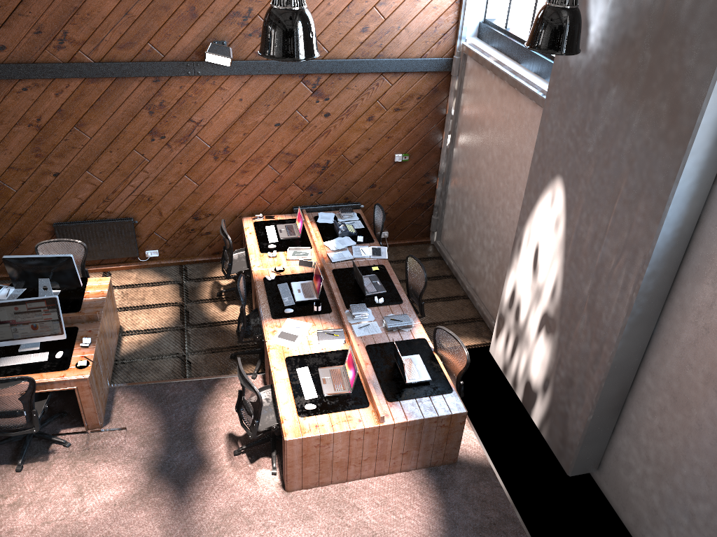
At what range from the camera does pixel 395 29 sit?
7961mm

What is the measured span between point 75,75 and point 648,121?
6.22 metres

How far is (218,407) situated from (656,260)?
4569 mm

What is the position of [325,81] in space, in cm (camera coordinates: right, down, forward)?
(-43, -245, 811)

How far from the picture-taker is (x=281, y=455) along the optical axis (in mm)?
6239

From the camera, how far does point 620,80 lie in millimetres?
4809

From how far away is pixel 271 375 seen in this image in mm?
6315

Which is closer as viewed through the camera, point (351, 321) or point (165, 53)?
point (351, 321)

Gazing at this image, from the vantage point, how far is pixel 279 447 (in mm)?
6317

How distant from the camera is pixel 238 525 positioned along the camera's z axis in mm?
5567

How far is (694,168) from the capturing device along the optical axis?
430cm

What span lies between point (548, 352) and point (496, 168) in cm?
254

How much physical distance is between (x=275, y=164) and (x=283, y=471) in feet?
14.2

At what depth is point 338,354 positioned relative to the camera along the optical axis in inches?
254

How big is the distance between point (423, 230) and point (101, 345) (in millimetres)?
5123

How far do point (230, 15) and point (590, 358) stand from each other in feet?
18.3

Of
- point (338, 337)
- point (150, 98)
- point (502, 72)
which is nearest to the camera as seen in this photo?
point (338, 337)

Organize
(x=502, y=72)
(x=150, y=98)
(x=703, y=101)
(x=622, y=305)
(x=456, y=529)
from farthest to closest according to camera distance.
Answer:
(x=150, y=98)
(x=502, y=72)
(x=456, y=529)
(x=622, y=305)
(x=703, y=101)

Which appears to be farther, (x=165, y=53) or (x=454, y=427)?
(x=165, y=53)

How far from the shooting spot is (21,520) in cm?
550

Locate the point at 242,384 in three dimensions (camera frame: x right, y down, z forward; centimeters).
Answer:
(-111, 112, 597)

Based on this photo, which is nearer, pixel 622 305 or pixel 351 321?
pixel 622 305

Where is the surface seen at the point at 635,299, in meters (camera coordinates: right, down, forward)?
(2.18, 0.25, 4.89)
